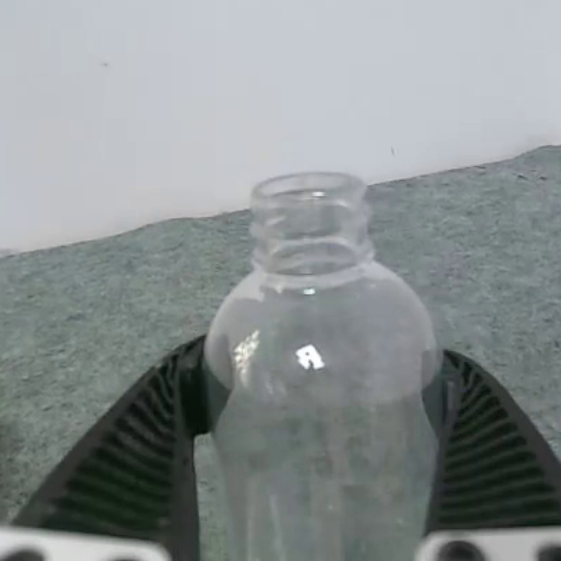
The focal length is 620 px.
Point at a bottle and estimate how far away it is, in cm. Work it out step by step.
Position in the image: (321, 354)
Endpoints: (206, 366), (438, 366)
Span in the image = 438 - 206 = 232 px
Physical span ~ 4.3 cm
Distance from the camera = focal length * physical span / span in the image = 620 * 4.3 / 232 = 11.5 cm
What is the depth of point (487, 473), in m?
0.09
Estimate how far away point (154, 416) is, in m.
0.10
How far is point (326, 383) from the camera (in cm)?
11.0
